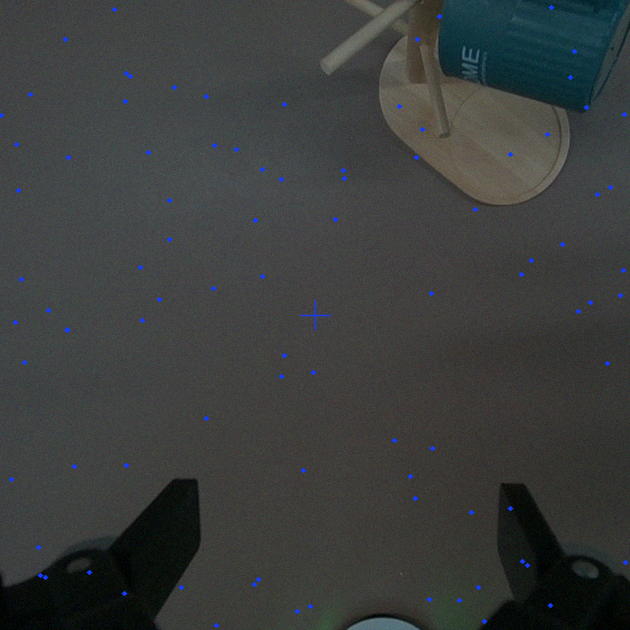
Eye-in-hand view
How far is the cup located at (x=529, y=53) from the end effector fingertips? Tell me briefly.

Right now, the cup located at (x=529, y=53) is 26.6 centimeters from the gripper tips.

